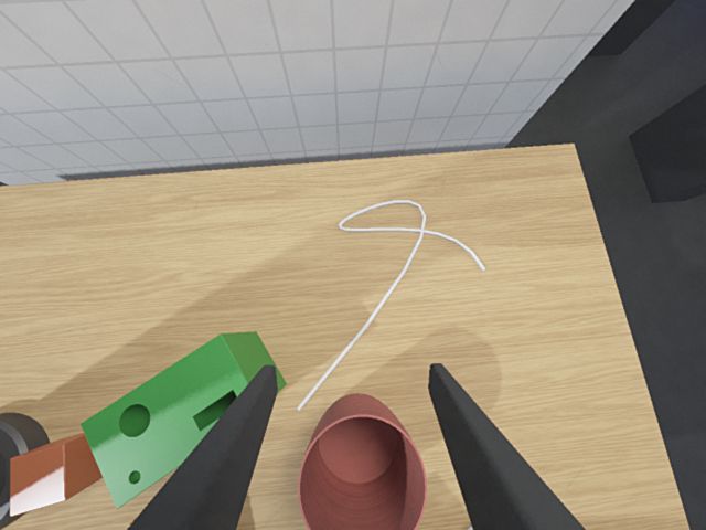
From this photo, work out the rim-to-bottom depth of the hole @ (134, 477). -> Around 0.005 m.
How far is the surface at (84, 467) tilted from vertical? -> Around 0°.
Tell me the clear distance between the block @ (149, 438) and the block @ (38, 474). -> Around 0.050 m.
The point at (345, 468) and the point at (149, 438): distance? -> Around 0.151 m.
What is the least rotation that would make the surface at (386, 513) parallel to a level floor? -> Around 88°.
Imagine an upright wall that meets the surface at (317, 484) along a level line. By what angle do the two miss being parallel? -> Around 3°.
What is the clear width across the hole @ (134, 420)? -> Around 0.019 m.
